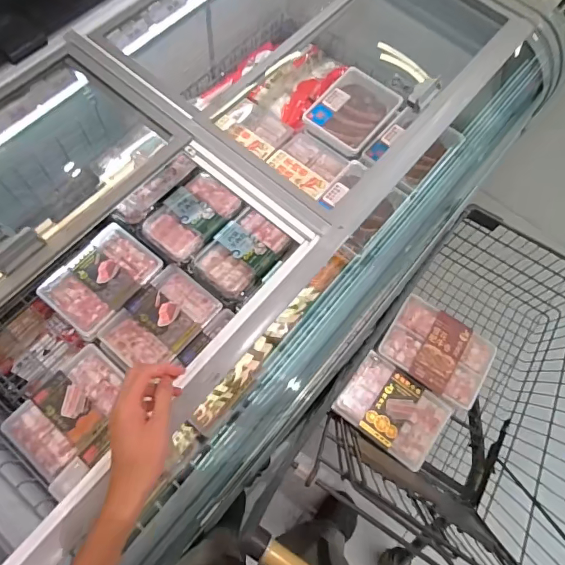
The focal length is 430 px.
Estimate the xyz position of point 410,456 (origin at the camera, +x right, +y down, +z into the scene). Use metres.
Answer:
(0.279, 0.382, 0.939)

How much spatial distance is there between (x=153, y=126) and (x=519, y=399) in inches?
40.04

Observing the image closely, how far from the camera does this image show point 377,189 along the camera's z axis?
0.787 metres

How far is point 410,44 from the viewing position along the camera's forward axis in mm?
1165

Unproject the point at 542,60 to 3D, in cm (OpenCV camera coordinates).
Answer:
(62.3, -53.2, 105.7)

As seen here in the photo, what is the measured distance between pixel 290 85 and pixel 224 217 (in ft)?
1.487

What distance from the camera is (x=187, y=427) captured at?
81.1cm

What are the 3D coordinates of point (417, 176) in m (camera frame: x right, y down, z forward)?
(0.317, -0.248, 1.020)

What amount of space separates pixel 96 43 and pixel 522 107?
3.193 feet

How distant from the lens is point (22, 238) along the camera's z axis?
66.2cm

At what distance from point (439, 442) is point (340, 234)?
0.621 m

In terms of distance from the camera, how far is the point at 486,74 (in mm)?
891

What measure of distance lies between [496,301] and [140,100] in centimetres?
96.2

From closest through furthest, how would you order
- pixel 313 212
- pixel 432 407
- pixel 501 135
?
pixel 313 212 → pixel 432 407 → pixel 501 135

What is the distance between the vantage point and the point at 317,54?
1.268 m

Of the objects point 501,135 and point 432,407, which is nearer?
point 432,407

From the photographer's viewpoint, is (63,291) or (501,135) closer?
(63,291)

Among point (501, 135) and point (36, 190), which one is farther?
point (501, 135)

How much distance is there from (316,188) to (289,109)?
28.0cm

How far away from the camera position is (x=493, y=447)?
3.341 feet

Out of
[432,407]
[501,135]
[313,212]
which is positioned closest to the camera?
[313,212]

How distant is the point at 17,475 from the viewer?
0.771m

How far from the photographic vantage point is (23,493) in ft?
2.441
